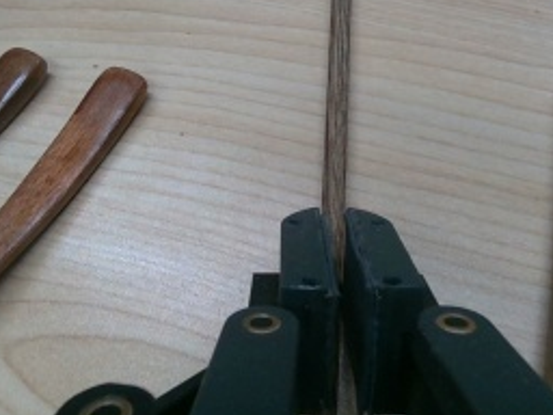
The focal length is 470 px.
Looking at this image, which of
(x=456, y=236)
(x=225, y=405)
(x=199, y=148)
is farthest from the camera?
(x=199, y=148)

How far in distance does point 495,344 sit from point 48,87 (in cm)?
15.1

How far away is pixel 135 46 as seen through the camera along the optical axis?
0.162m

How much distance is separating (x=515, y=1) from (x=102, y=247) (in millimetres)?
155

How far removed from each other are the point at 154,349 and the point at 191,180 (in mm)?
47

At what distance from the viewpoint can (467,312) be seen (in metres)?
0.072

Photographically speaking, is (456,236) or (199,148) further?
(199,148)

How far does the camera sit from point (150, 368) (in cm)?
10.8

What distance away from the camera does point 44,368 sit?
110 millimetres

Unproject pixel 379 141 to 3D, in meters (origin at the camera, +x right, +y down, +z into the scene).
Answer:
(0.030, -0.019, 0.134)

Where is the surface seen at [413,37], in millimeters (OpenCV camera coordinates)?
(45, -56, 154)

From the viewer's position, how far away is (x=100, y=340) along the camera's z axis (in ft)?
0.370

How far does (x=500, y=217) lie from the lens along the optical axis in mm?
120

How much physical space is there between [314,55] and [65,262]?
97mm

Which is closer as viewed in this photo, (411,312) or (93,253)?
(411,312)

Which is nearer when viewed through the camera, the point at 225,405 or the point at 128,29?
the point at 225,405

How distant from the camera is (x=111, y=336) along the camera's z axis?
11.3 centimetres

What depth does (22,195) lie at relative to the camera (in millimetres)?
127

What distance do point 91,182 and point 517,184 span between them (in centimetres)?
11.8

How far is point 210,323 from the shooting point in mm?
112

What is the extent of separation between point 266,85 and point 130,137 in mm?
45

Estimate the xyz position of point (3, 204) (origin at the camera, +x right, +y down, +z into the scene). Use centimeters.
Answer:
(-7.7, -0.1, 13.4)

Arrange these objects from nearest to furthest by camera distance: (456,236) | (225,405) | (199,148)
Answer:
(225,405)
(456,236)
(199,148)
